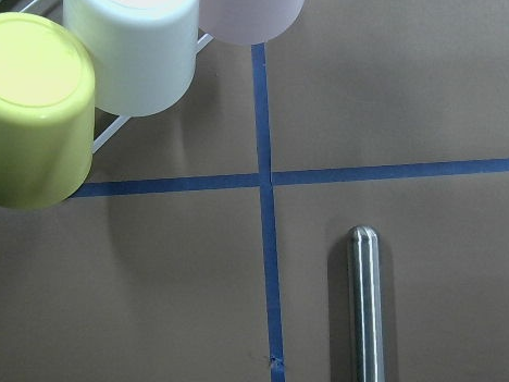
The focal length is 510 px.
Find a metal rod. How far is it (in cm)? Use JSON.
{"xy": [363, 259], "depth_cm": 35.4}
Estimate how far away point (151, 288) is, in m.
0.366
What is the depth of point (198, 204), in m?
0.368
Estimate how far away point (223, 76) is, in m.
0.369
